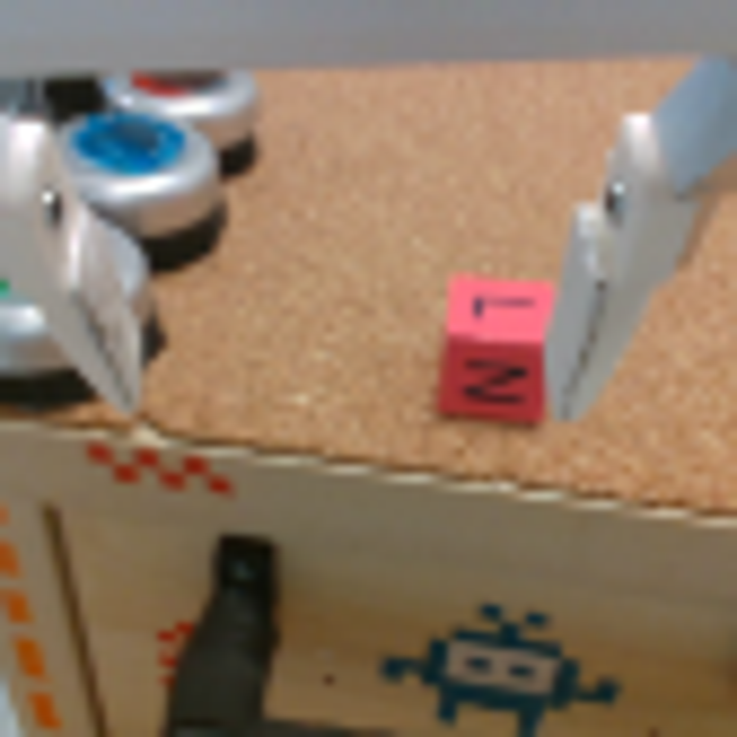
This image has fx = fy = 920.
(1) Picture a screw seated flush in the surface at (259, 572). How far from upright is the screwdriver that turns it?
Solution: 58°
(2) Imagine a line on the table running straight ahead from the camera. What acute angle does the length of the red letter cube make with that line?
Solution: 3°
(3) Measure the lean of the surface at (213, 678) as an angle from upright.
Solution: 75°
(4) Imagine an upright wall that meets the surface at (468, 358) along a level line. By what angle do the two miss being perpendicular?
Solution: 89°
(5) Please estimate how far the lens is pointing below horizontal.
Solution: 39°
